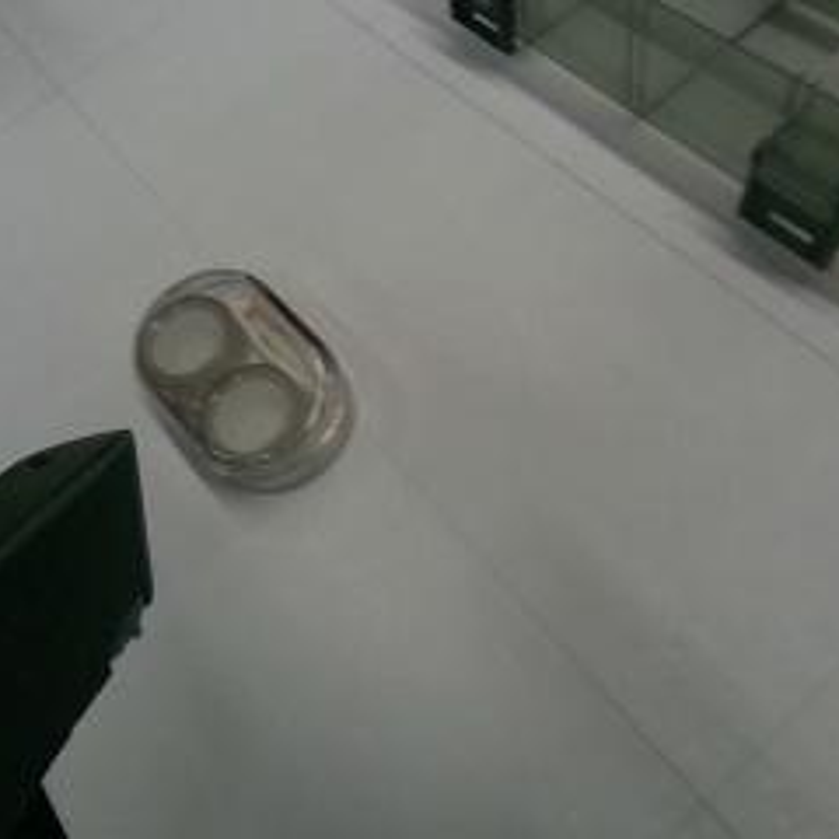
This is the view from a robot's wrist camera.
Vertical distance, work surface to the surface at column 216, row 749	0 in.
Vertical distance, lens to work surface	7 in.
